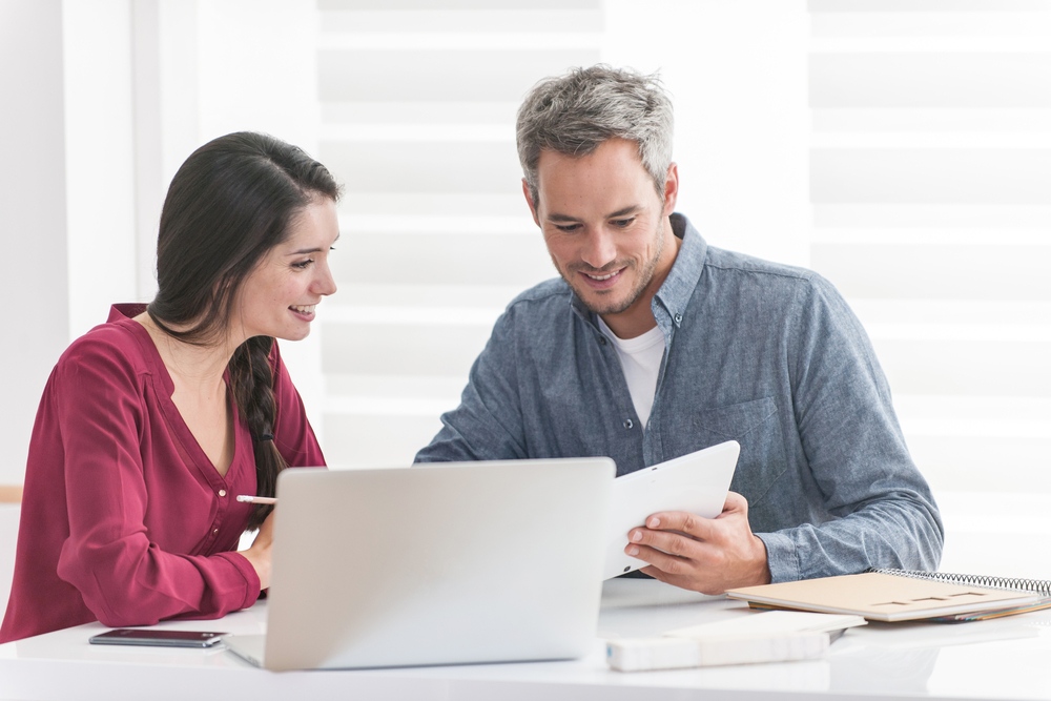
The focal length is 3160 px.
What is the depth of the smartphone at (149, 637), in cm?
352.1
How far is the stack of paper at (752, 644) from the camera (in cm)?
340.6
